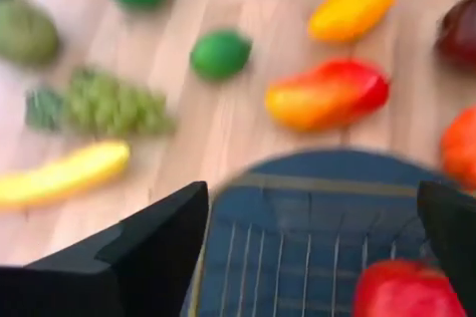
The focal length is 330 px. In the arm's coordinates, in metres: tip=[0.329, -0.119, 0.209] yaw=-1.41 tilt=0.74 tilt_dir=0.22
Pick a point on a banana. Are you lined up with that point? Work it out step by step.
Banana: pixel (17, 191)
Where the gripper would land if it went straight down: (308, 245)
Error right in the picture ≈ -0.289 m
Error up in the picture ≈ 0.052 m
Picture right, in the arm's axes = (cos(yaw), sin(yaw)) = (cos(-1.41), sin(-1.41)) = (0.160, -0.987)
Picture up, in the arm's axes = (-sin(yaw), cos(yaw)) = (0.987, 0.160)
Move = error right · picture right + error up · picture up = -0.289 · (0.160, -0.987) + 0.052 · (0.987, 0.160) = (0.005, 0.294) m
Target = tip + move = (0.329, -0.119) + (0.005, 0.294) = (0.334, 0.175) m
Length of the move = √(0.005² + 0.294²) = 0.294 m
Lined up (within 0.02 m)? 0.294 ≥ 0.02, so no
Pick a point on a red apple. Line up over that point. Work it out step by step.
Red apple: pixel (404, 290)
Where the gripper would land if it went straight down: (308, 245)
Error right in the picture ≈ 0.062 m
Error up in the picture ≈ -0.035 m
Picture right, in the arm's axes = (cos(yaw), sin(yaw)) = (cos(-1.41), sin(-1.41)) = (0.160, -0.987)
Picture up, in the arm's axes = (-sin(yaw), cos(yaw)) = (0.987, 0.160)
Move = error right · picture right + error up · picture up = 0.062 · (0.160, -0.987) + (-0.035) · (0.987, 0.160) = (-0.025, -0.067) m
Target = tip + move = (0.329, -0.119) + (-0.025, -0.067) = (0.304, -0.186) m
Length of the move = √((-0.025)² + (-0.067)²) = 0.072 m
Lined up before the move (within 0.02 m)? 0.072 ≥ 0.02, so no
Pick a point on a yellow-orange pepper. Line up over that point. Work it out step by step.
Yellow-orange pepper: pixel (354, 7)
Where the gripper would land if it went straight down: (308, 245)
Error right in the picture ≈ 0.055 m
Error up in the picture ≈ 0.229 m
Picture right, in the arm's axes = (cos(yaw), sin(yaw)) = (cos(-1.41), sin(-1.41)) = (0.160, -0.987)
Picture up, in the arm's axes = (-sin(yaw), cos(yaw)) = (0.987, 0.160)
Move = error right · picture right + error up · picture up = 0.055 · (0.160, -0.987) + 0.229 · (0.987, 0.160) = (0.235, -0.018) m
Target = tip + move = (0.329, -0.119) + (0.235, -0.018) = (0.564, -0.137) m
Length of the move = √(0.235² + (-0.018)²) = 0.236 m
Lined up before the move (within 0.02 m)? 0.236 ≥ 0.02, so no
